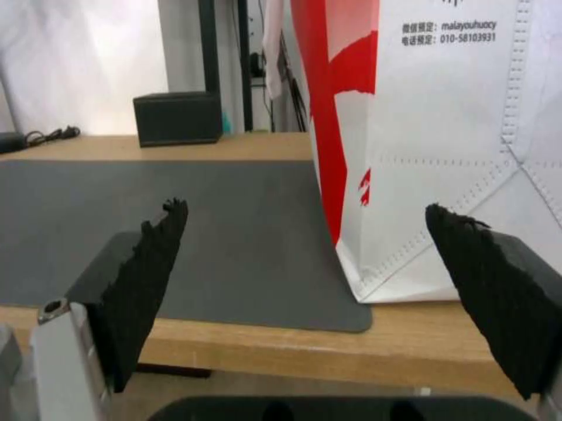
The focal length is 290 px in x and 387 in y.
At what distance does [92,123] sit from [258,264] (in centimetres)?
88.0

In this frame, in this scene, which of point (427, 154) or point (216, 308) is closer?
point (427, 154)

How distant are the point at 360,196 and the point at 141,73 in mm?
865

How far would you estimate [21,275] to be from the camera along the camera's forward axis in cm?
33.9

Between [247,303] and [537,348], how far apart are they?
251 millimetres

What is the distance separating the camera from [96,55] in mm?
874

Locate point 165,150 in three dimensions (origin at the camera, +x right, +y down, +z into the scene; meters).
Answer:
(-0.303, -0.118, 0.736)

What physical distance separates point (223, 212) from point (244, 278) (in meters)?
0.148

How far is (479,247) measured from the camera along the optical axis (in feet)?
0.312

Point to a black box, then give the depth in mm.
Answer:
[175,116], 742 mm

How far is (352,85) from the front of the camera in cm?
23.3

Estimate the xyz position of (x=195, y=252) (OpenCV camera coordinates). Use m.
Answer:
(-0.113, 0.041, 0.370)

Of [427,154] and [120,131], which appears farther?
[120,131]

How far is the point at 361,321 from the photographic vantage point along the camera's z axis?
0.275 meters

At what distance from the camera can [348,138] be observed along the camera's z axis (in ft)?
0.804

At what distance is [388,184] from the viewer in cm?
24.2

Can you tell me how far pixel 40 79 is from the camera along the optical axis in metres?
0.912

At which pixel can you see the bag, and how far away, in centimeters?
(451, 146), 22.9 centimeters
